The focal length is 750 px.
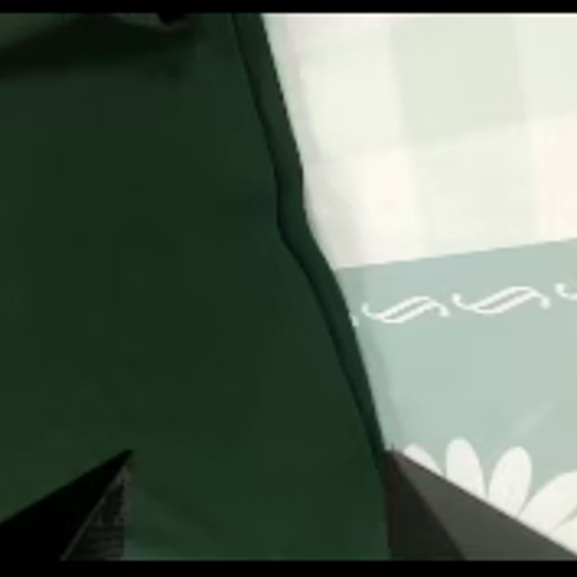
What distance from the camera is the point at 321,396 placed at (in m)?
0.303

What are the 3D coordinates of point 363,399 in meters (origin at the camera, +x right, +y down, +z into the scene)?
(0.030, 0.045, 0.304)

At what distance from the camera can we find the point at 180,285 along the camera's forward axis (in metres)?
0.299

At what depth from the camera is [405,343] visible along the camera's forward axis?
0.291 m

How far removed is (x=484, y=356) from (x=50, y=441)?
188mm

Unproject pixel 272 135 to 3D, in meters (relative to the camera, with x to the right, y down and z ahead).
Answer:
(-0.006, -0.056, 0.277)

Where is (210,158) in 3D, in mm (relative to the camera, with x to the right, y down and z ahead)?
(-29, -48, 280)

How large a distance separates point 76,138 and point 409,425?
0.172 metres

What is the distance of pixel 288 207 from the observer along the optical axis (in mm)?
286

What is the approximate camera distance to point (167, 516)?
324mm

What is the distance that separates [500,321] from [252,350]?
9.6cm

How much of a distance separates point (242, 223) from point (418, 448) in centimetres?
11.5

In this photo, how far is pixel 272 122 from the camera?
276 mm

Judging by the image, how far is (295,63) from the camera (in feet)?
0.895

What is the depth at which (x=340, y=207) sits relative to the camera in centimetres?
28.3

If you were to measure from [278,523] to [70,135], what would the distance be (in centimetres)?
18.1

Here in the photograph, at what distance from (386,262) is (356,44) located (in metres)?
0.078

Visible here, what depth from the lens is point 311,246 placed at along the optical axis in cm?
28.9
